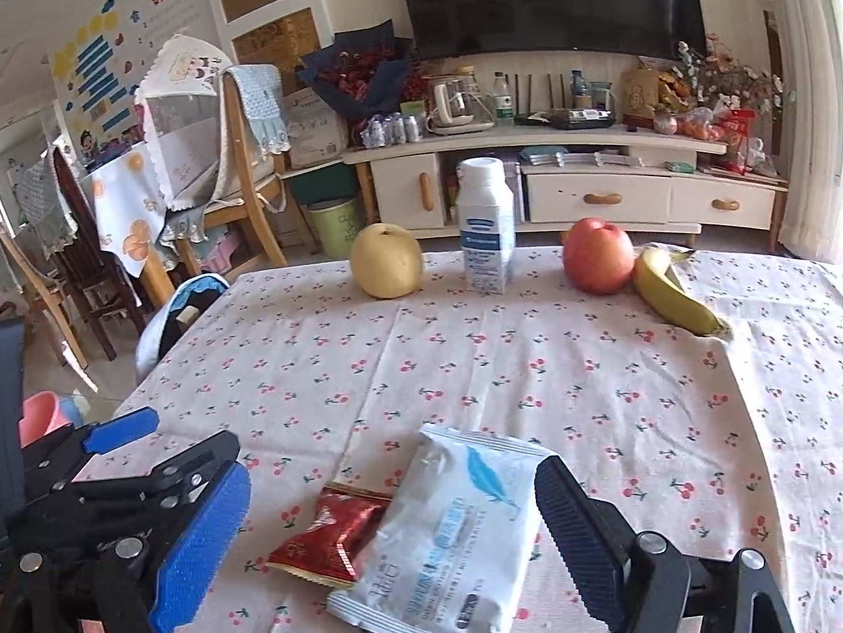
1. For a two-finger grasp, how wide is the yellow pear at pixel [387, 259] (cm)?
Looks like 7.7 cm.
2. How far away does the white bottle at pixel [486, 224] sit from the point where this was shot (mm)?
It's 352 mm away.
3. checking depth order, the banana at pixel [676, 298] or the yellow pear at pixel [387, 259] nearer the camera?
The banana is in front.
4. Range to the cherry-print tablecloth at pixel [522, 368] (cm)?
Approximately 30.6 cm.
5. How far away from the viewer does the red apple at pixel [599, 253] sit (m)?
About 0.335 m.
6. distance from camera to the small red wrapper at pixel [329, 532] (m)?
Its depth is about 0.196 m.
